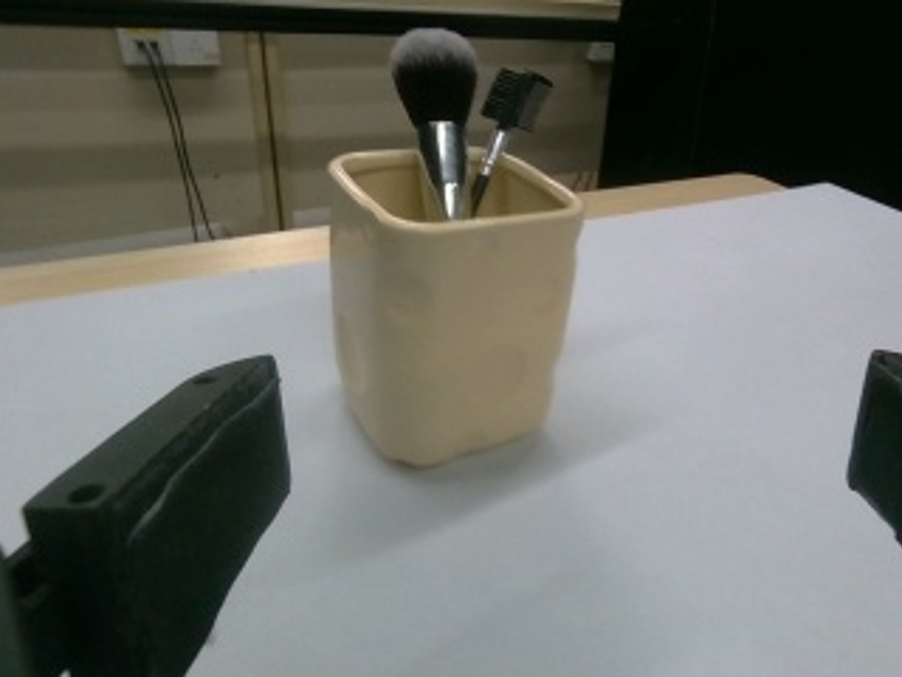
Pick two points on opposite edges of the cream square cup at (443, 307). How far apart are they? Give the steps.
Actual size: about 9.5 cm
Edge pixels: (334, 307), (567, 307)
Size in pixels = 567 - 334 = 233 px
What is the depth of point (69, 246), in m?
1.229
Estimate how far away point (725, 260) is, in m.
0.467
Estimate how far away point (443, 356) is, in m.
0.219
